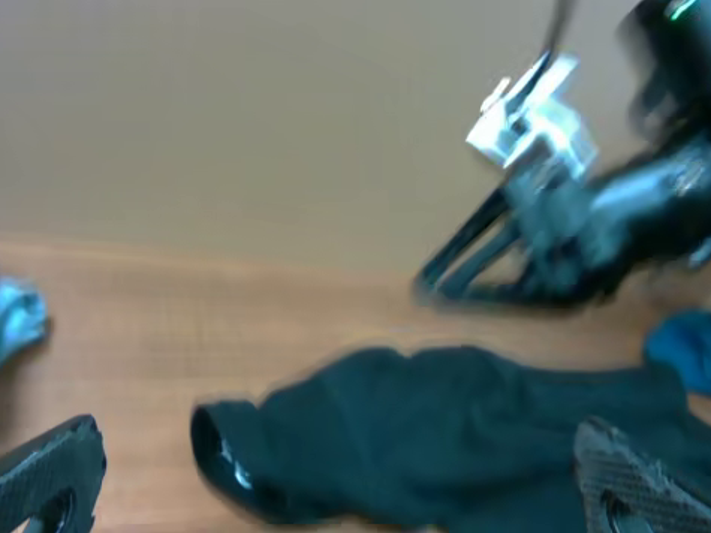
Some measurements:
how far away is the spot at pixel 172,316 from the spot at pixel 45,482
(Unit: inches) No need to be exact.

17 inches

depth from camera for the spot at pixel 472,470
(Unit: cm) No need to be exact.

36 centimeters

